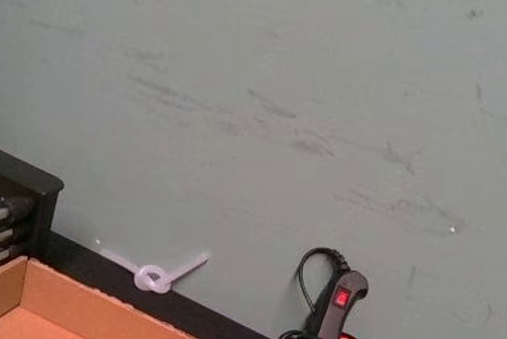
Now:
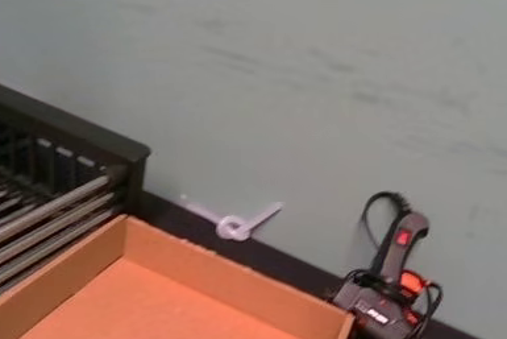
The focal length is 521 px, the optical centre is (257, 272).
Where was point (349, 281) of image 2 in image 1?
out of view
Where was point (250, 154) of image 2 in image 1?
[177, 199]
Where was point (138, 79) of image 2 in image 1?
[54, 108]
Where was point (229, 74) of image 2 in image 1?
[159, 111]
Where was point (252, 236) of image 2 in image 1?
[174, 289]
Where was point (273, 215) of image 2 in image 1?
[198, 267]
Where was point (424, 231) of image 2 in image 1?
[363, 292]
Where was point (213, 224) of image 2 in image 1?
[131, 274]
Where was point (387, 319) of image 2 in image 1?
out of view
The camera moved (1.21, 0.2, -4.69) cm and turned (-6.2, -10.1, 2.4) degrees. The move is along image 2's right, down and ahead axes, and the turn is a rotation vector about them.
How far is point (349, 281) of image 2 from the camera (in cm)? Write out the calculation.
Match in image 1: out of view, so can't triangulate
Depth by eye ≈ 40.5 cm
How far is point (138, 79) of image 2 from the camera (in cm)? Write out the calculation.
Match in image 1: (54, 108)
Lens distortion: small
With the camera's turn undone = (54, 108) rotated by (6.2, 10.1, -2.4) degrees = (141, 61)
Shift in y = 61 - 79 = -18 px
Pixels from centre = 61 - 272 = -211 px
Depth = (focal length · move down - pixels from centre · move ahead) / shift = (521 · 0.2 - (-211) · (-4.69)) / (-18) = (104.2 - 989.59) / (-18) = -885.39 / (-18) = 49.2 cm
